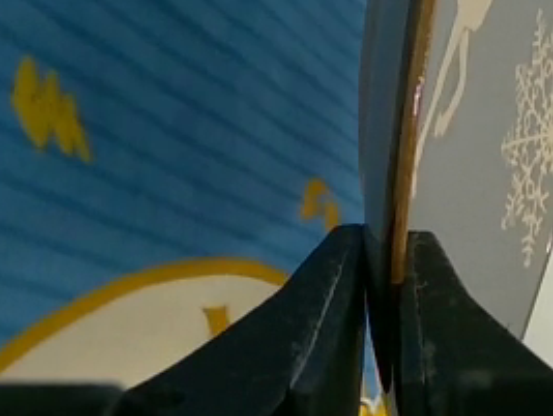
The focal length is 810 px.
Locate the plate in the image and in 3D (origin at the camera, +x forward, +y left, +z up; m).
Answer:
[533,17], at (0.217, -0.072, 0.054)

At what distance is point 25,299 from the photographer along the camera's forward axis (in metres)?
0.221

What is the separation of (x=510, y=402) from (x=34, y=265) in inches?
7.88

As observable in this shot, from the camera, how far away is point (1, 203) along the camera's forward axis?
0.213m

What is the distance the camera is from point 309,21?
1.049 feet

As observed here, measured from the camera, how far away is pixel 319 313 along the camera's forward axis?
4.10 inches

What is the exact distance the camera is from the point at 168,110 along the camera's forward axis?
25.9 cm

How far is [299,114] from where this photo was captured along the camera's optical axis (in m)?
0.317

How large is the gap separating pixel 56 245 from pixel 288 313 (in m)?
0.138

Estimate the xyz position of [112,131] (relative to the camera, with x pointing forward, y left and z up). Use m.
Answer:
(0.241, 0.045, 0.022)

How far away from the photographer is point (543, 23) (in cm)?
22.7

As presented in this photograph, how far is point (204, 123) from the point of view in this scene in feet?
0.892

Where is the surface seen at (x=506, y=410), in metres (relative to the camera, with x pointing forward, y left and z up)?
(0.036, -0.010, -0.009)

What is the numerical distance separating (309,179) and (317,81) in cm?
3.9

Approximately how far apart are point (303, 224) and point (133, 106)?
98mm
